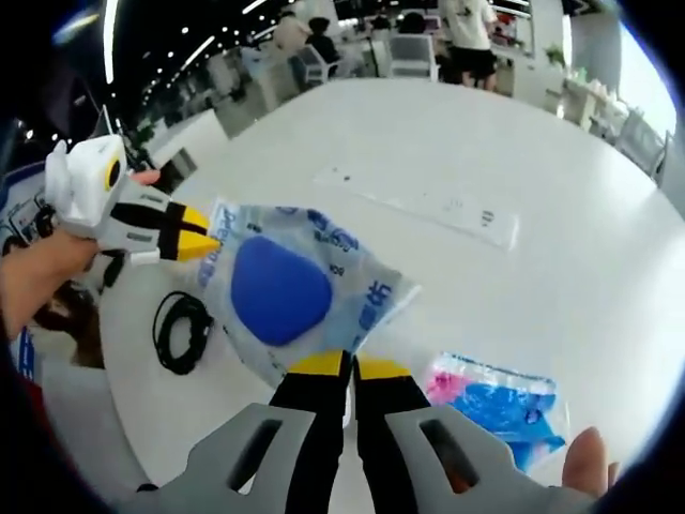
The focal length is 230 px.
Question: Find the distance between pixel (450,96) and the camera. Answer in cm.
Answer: 45.9 centimetres.

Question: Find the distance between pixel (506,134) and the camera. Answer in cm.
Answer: 31.8 centimetres.

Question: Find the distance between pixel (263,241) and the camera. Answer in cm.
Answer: 18.3 centimetres.

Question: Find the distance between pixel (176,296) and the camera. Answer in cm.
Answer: 26.6 centimetres.

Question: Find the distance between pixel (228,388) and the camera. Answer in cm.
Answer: 17.8 centimetres.

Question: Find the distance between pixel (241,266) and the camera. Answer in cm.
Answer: 18.6 centimetres.

